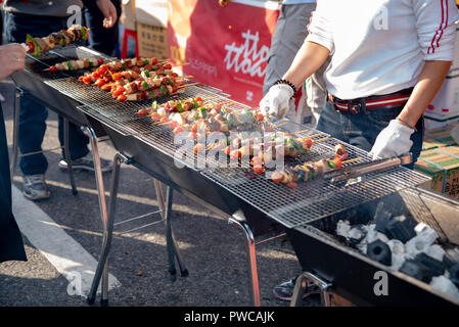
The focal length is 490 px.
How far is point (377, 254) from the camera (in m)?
2.094
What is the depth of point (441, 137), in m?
4.750
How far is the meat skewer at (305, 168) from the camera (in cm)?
243.0
